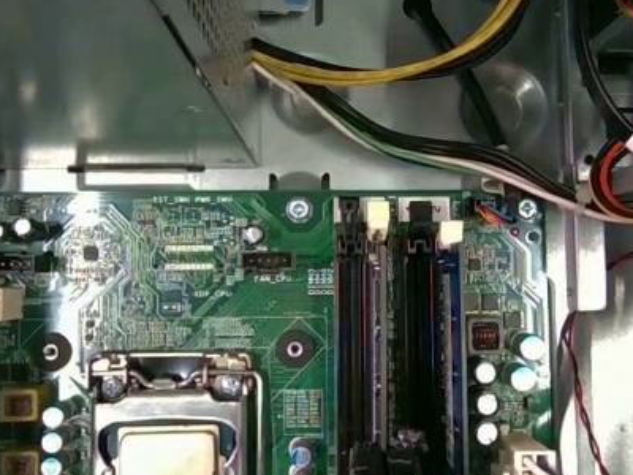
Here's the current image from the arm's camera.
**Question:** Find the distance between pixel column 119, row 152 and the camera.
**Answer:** I'd estimate 7.2 inches.

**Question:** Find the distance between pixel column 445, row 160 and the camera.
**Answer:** I'd estimate 7.7 inches.

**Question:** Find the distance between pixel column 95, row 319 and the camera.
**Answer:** I'd estimate 7.8 inches.

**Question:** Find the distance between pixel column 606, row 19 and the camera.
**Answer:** I'd estimate 7.4 inches.

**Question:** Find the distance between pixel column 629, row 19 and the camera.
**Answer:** I'd estimate 7.0 inches.

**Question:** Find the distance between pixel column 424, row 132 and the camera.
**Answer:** I'd estimate 8.3 inches.

